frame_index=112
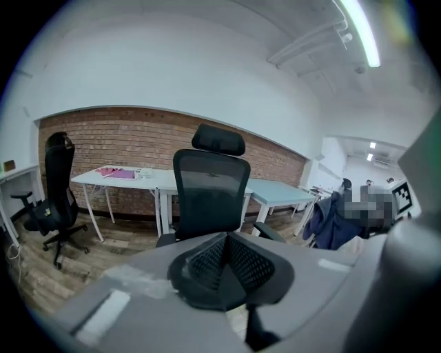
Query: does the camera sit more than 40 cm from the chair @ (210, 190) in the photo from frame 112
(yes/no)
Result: Yes.
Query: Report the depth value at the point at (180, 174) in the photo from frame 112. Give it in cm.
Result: 54.0
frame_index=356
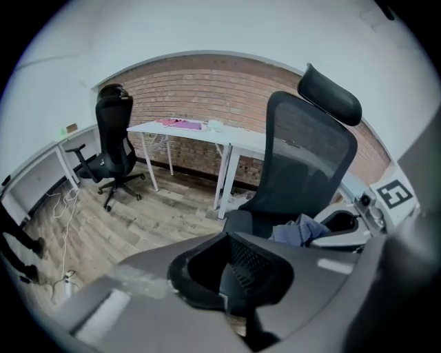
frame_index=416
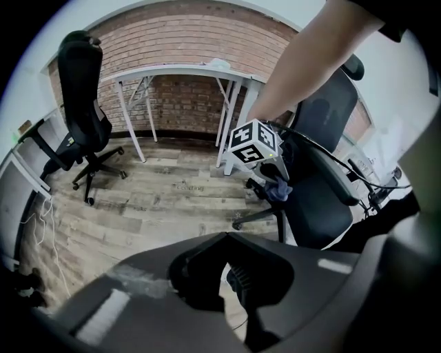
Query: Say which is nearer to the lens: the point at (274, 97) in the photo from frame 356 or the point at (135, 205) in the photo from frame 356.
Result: point at (274, 97) in the photo from frame 356
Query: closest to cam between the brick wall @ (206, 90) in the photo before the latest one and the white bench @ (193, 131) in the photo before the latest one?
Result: white bench
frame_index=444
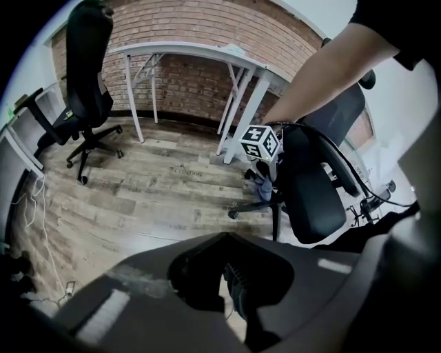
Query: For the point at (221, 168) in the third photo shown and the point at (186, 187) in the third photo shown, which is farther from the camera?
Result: point at (221, 168) in the third photo shown
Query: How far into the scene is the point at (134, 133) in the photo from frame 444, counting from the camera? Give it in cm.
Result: 78.6
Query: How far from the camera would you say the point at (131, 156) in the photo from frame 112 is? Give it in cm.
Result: 93.6
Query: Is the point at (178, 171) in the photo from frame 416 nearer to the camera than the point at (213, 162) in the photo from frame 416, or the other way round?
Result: point at (178, 171) in the photo from frame 416
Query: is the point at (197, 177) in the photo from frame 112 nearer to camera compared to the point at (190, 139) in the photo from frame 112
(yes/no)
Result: Yes.
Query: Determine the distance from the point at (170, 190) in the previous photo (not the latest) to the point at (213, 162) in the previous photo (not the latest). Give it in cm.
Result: 48.1
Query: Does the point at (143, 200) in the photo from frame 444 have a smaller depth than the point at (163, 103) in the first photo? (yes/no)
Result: Yes.
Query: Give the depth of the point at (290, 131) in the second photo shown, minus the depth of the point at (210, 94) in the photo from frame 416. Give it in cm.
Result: -50.1
